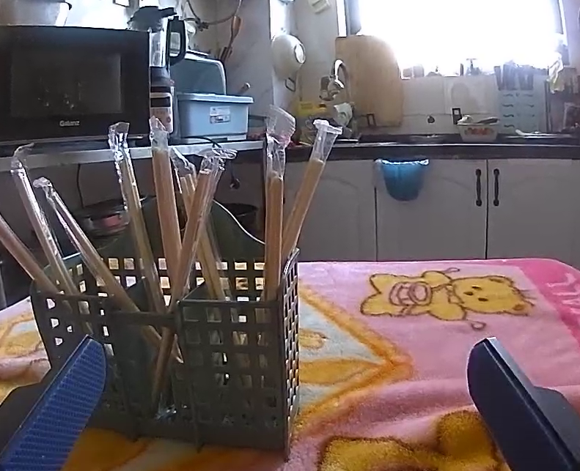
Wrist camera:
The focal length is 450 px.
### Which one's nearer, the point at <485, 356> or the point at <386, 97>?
The point at <485, 356>

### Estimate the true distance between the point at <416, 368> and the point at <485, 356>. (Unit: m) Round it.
About 0.3m

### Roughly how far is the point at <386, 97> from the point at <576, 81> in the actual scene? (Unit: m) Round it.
About 0.9m

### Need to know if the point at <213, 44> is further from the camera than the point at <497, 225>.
Yes

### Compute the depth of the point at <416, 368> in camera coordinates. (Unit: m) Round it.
About 0.4m

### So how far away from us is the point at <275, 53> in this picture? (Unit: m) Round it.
About 2.0m

